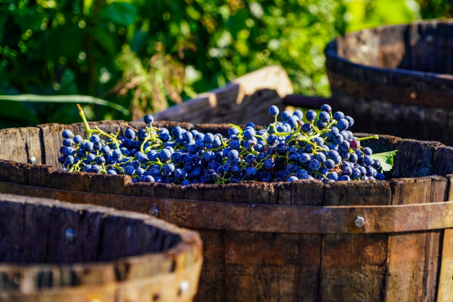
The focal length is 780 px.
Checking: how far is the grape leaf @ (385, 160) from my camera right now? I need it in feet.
Depth: 4.2ft.
